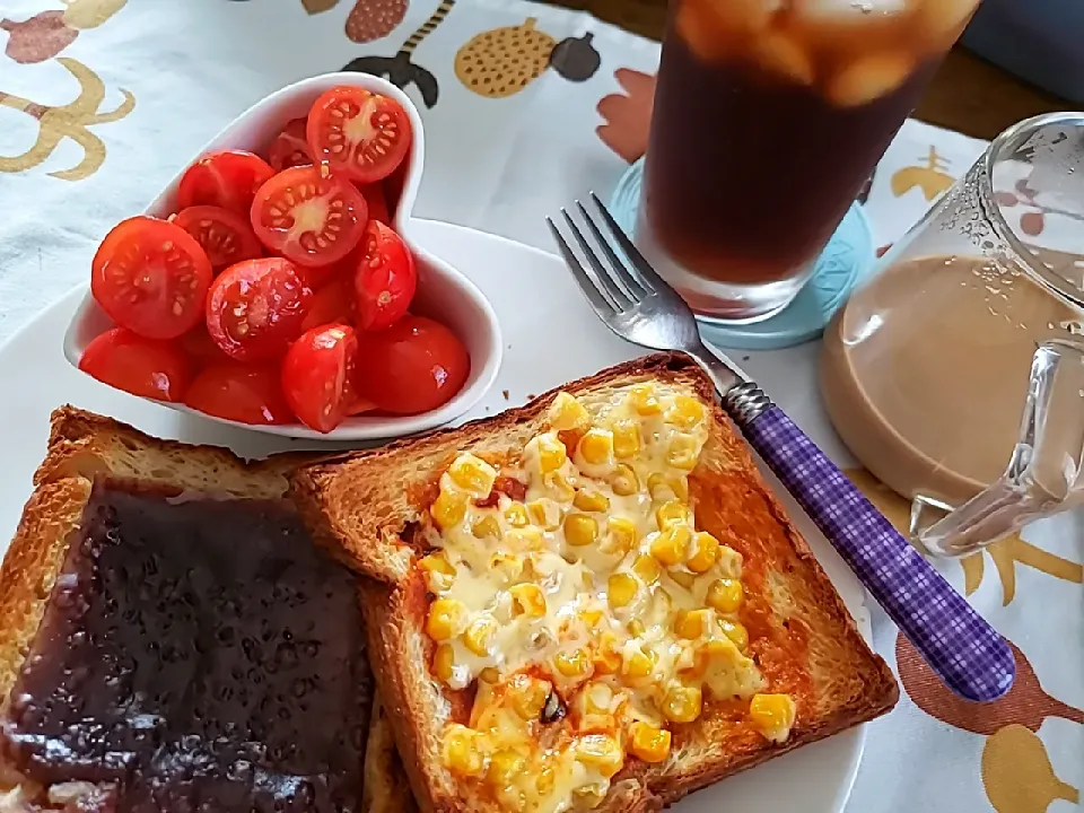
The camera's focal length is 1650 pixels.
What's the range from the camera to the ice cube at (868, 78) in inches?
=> Approximately 18.4 inches
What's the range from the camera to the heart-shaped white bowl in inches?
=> Approximately 18.8 inches
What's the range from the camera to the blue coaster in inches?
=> Approximately 21.8 inches
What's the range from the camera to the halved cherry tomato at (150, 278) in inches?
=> Approximately 17.5 inches
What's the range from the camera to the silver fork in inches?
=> Approximately 19.1 inches
